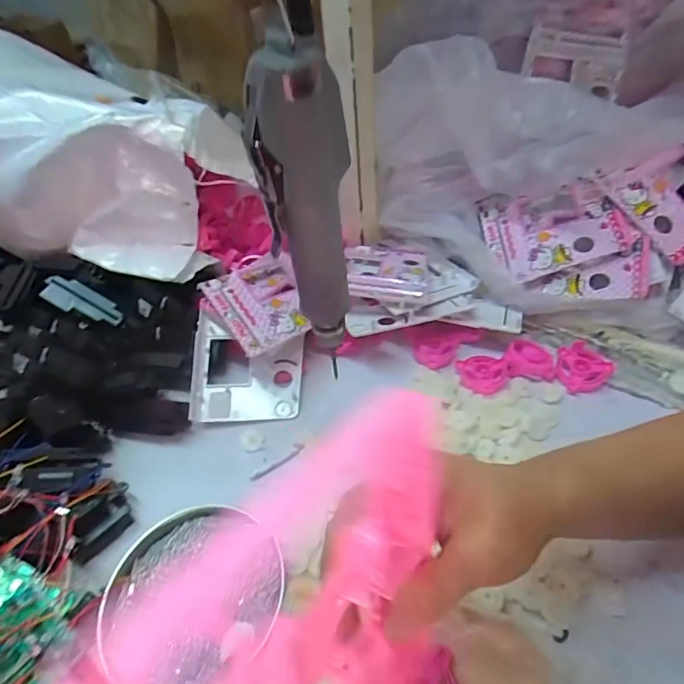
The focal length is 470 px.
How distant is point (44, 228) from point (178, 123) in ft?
0.793

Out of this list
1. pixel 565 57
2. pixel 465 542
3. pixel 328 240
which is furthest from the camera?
pixel 565 57

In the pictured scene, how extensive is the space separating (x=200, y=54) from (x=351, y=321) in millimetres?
790

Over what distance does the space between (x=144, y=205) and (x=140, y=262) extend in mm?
72

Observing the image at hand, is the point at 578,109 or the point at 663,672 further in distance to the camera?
the point at 578,109

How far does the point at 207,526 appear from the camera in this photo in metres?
0.408

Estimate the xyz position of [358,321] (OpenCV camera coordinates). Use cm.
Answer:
(1.9, -2.3, 52.5)

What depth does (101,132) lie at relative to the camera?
19.71 inches

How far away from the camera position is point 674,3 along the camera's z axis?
576mm

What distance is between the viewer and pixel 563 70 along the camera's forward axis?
2.004ft

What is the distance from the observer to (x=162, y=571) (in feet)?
1.250

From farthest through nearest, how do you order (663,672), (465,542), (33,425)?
(33,425)
(663,672)
(465,542)

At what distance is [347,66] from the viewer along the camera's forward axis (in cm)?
49.3

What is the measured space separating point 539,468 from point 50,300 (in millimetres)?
512

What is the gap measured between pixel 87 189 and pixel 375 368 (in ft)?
1.277

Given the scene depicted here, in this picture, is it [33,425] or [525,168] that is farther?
[525,168]

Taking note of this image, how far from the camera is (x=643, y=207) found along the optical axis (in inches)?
19.90

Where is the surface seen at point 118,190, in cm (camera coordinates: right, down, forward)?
(-25.9, -17.5, 54.7)

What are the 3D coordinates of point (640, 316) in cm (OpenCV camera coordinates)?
(31.5, -2.7, 49.9)

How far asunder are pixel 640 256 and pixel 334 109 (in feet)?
1.375

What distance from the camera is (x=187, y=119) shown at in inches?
20.16

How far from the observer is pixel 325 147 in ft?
0.791

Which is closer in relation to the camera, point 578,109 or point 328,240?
point 328,240
